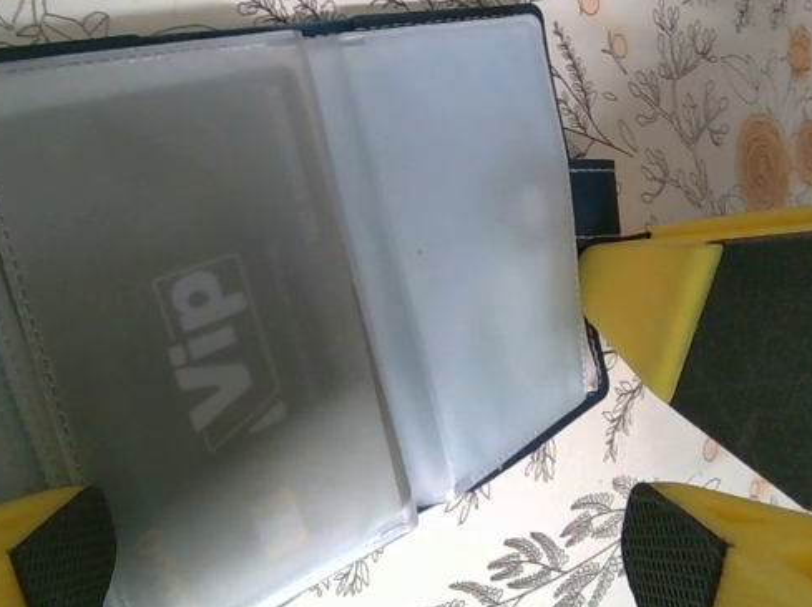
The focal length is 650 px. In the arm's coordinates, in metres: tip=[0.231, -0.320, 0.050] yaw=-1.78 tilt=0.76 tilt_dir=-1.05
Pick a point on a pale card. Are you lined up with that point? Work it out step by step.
Pale card: at (200, 380)
Going straight down, the gripper lands at: (291, 480)
Error right in the picture ≈ -0.016 m
Error up in the picture ≈ 0.018 m
Picture right, in the arm's axes = (cos(yaw), sin(yaw)) = (cos(-1.78), sin(-1.78)) = (-0.208, -0.978)
Picture up, in the arm's axes = (-sin(yaw), cos(yaw)) = (0.978, -0.208)
Move = error right · picture right + error up · picture up = -0.016 · (-0.208, -0.978) + 0.018 · (0.978, -0.208) = (0.021, 0.012) m
Target = tip + move = (0.231, -0.320) + (0.021, 0.012) = (0.252, -0.308) m
Length of the move = √(0.021² + 0.012²) = 0.024 m
Lined up (within 0.02 m)? 0.024 ≥ 0.02, so no
